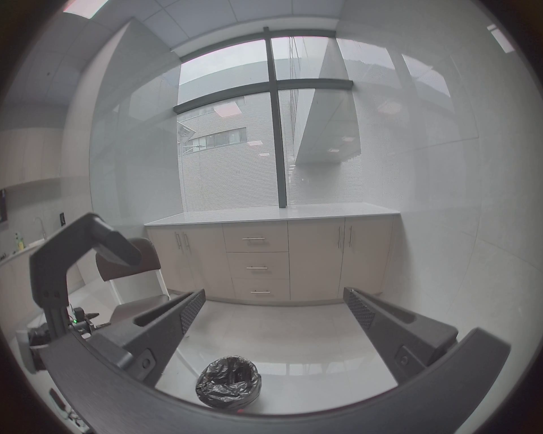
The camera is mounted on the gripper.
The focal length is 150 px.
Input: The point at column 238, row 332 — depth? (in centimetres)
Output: It's 89.7 centimetres away.
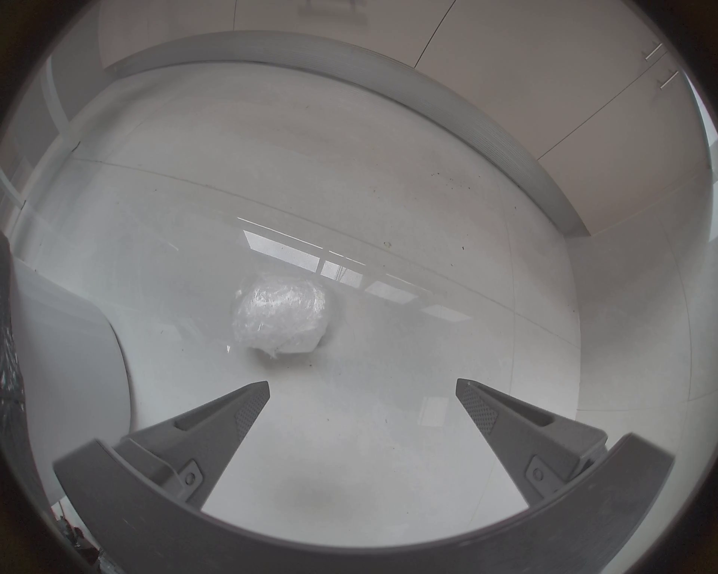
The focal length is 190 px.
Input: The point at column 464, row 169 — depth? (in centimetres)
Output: It's 36.7 centimetres away.
